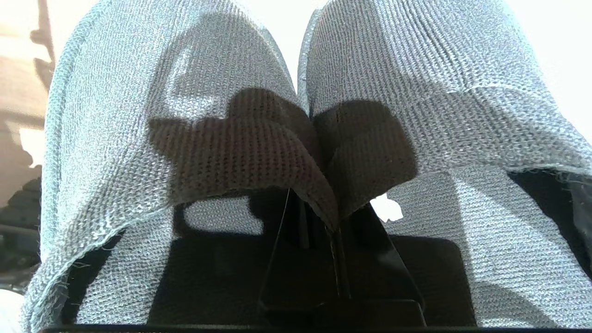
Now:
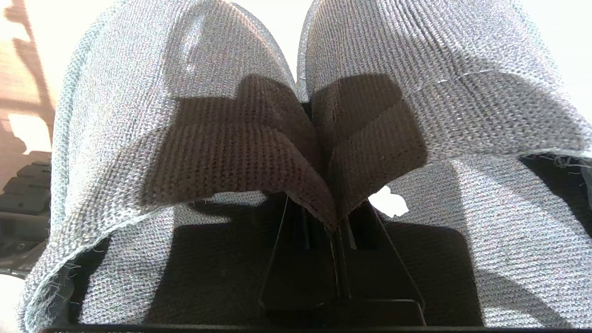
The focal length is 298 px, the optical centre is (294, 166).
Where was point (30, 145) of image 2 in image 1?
[36, 159]
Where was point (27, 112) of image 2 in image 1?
[38, 127]
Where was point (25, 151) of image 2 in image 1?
[31, 165]
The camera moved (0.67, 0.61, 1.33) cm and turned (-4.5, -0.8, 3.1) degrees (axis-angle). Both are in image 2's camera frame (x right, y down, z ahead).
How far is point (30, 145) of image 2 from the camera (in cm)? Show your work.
Match in image 1: (36, 159)
Lens distortion: small
With the camera's turn undone = (36, 159) rotated by (4.5, 0.8, -3.1) degrees = (42, 149)
Parallax in x = 42 - 30 = 12 px
Pixels from centre = 42 - 294 = -252 px
Depth = (focal length * move right - pixels from centre * move ahead) / parallax = (298 * 0.67 - (-252) * 1.33) / 12 = (199.66 - (-335.16)) / 12 = 534.82 / 12 = 44.6 cm
